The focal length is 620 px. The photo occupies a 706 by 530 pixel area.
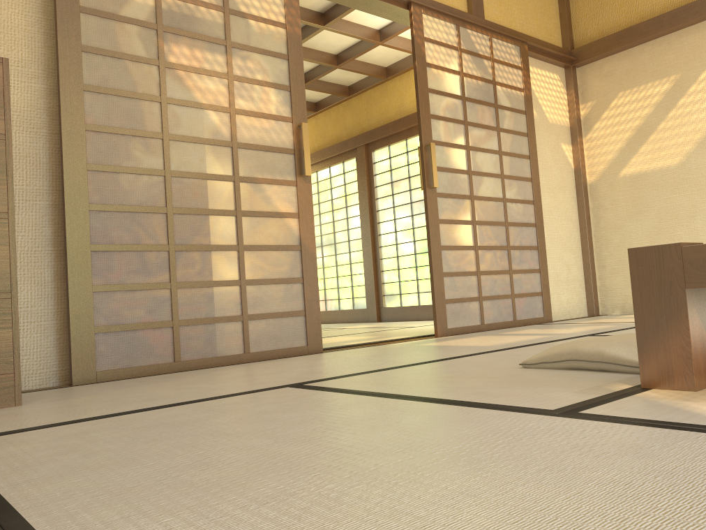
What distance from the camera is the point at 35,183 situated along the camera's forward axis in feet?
8.87

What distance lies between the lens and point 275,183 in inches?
132

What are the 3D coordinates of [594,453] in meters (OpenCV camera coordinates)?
(0.38, 0.30, 0.97)

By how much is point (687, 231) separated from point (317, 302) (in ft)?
10.5

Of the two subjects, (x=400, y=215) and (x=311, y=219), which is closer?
(x=311, y=219)

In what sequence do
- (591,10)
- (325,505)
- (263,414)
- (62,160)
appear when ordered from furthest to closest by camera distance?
(591,10)
(62,160)
(263,414)
(325,505)

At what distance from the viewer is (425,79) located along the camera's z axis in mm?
4202

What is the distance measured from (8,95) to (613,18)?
4.88 m

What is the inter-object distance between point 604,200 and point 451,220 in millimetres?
1924

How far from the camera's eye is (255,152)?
3.31 meters

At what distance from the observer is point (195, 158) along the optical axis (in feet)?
10.1

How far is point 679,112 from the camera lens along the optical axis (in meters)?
4.90

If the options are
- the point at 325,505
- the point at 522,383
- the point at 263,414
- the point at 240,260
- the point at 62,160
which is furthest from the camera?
the point at 240,260

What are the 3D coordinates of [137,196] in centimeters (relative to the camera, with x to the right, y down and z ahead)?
(-100, -32, 288)

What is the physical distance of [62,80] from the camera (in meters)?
2.71

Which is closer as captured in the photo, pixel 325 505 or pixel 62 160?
pixel 325 505

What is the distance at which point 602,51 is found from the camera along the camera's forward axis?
5.28m

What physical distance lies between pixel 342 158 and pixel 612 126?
3.69m

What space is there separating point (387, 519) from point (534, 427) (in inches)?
21.3

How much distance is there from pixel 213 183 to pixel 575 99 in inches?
147

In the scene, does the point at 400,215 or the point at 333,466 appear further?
the point at 400,215

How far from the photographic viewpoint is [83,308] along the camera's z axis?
2675mm

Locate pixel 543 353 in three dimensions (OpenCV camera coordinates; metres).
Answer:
(0.64, 0.30, 2.06)
